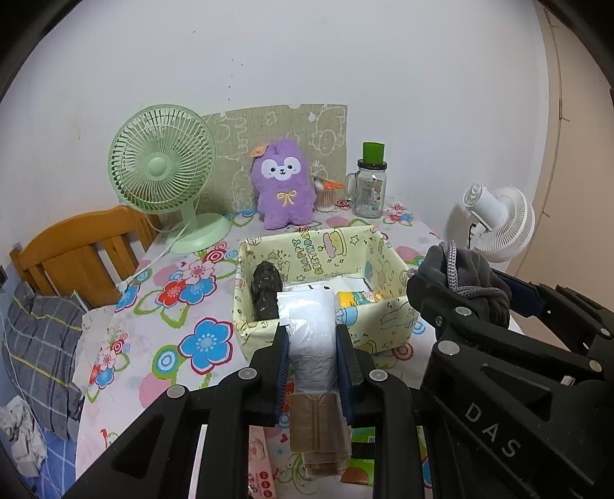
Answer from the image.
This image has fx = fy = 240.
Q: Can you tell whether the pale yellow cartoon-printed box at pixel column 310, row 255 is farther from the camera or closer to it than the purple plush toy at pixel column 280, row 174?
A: Closer.
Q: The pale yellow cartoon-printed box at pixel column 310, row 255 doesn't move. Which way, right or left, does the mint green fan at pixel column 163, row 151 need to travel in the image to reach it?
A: Right.
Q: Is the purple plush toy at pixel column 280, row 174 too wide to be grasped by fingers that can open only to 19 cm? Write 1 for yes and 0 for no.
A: 0
